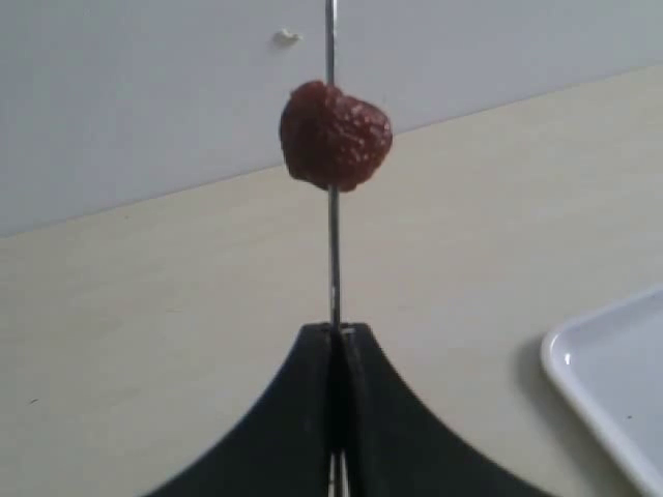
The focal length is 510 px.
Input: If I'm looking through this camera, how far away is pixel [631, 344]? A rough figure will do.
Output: ~0.32 metres.
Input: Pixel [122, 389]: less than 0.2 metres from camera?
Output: Nope.
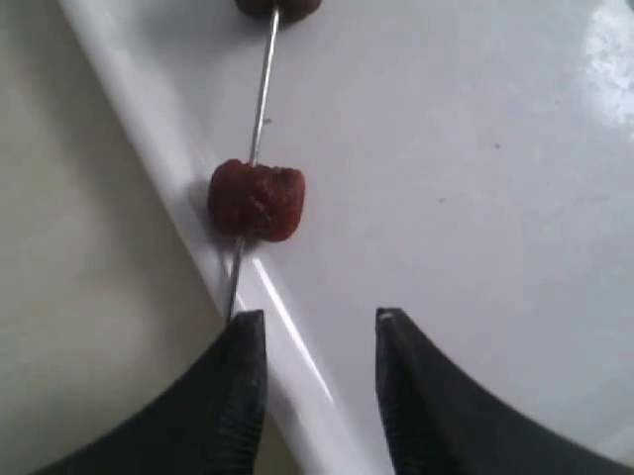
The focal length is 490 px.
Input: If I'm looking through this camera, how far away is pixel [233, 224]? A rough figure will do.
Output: ~0.14 metres.
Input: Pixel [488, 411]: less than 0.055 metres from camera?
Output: Nope.
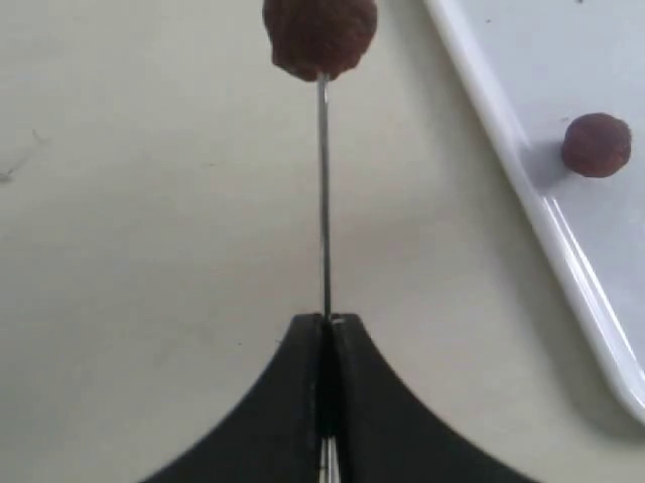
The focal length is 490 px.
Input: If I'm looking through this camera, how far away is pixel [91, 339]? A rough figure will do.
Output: ~0.20 metres.
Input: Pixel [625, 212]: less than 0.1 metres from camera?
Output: Nope.
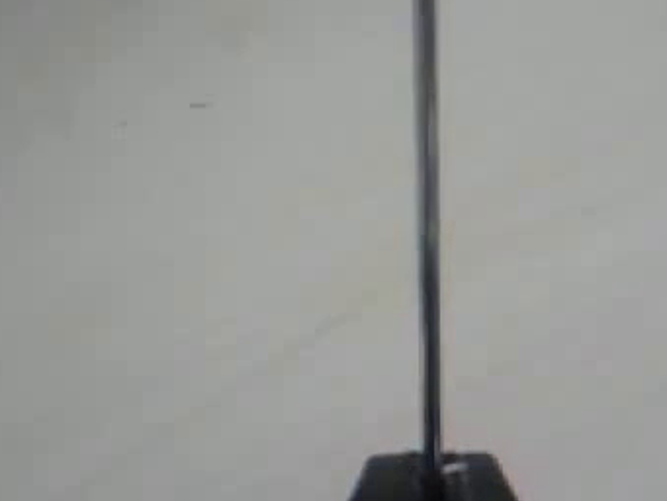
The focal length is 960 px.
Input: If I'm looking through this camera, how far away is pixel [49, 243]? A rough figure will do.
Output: ~0.21 metres.
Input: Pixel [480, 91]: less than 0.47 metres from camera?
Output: Yep.
